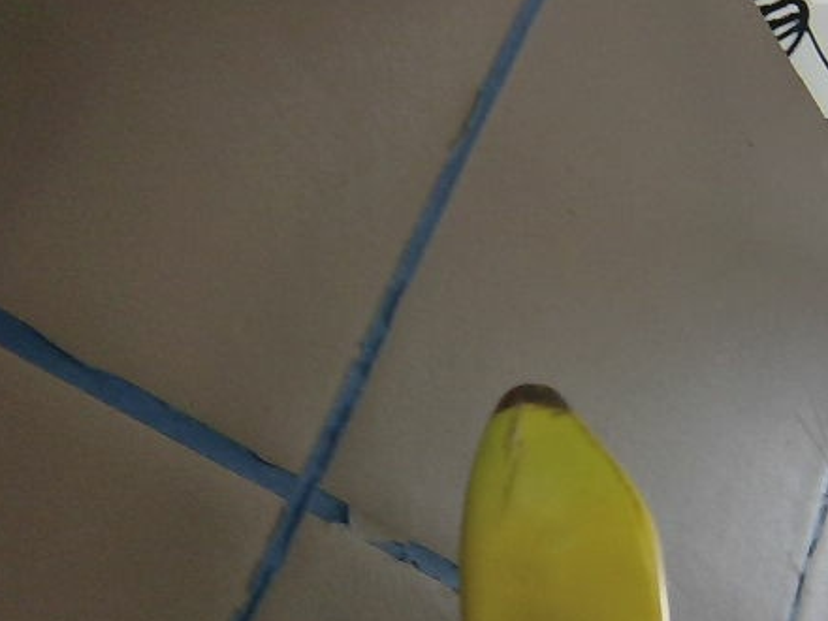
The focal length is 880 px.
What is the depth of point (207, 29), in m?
0.31
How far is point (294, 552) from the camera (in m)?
0.35
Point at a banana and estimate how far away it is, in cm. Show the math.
Position in the image: (565, 601)
Endpoints: (461, 598), (664, 585)
Apparent size = sqrt((664 - 461)^2 + (598 - 585)^2) = 203 px
Actual size ≈ 3.3 cm
Depth = focal length * actual size / apparent size = 880 * 3.3 / 203 = 14.3 cm
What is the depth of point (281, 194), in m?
0.34
